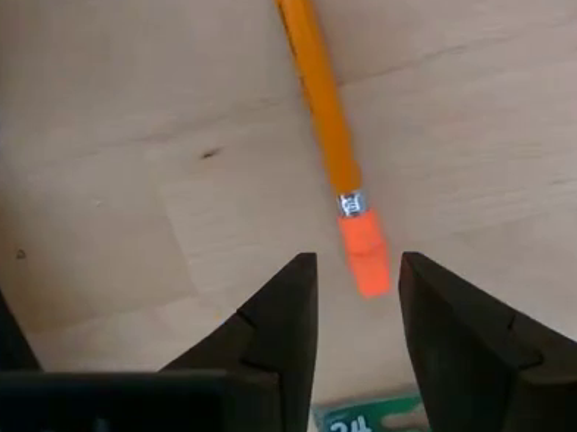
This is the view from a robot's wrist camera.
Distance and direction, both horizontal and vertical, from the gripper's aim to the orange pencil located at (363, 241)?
right: 0.4 cm, then up: 0.0 cm
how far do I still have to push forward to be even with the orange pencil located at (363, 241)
around 1.8 cm
